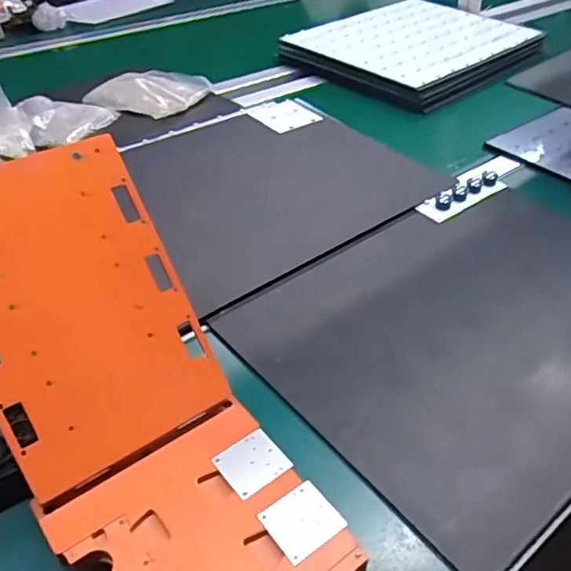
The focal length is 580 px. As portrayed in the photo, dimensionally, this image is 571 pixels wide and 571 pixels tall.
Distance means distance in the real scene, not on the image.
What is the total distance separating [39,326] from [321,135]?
59.7cm

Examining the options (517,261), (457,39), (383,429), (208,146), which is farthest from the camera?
(457,39)

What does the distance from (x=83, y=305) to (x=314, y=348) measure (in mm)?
229

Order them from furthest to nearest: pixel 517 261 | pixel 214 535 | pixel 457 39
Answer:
pixel 457 39, pixel 517 261, pixel 214 535

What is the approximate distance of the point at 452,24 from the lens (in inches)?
50.50

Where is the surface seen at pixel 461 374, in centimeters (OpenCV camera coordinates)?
(17.3, 8.7, 56.2)

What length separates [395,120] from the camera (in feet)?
3.387

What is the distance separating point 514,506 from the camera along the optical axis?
0.449m

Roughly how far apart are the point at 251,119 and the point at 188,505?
2.166 ft

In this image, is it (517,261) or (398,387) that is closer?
(398,387)

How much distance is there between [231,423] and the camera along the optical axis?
0.467 meters

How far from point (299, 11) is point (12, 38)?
1296 mm

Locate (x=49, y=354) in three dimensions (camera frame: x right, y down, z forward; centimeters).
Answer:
(-17.1, 5.0, 41.9)

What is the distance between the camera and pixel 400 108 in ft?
3.365

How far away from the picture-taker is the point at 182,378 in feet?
1.510

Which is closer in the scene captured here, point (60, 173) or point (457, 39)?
point (60, 173)

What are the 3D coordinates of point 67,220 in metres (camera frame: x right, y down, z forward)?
(-0.163, -0.048, 0.434)

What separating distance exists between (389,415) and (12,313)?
0.323 meters

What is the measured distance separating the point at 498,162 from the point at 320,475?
616mm

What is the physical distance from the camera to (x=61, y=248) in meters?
0.431

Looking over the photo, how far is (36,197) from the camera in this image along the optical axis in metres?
0.426

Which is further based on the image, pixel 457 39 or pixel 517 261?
pixel 457 39

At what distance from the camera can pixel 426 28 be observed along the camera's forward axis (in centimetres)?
125.5
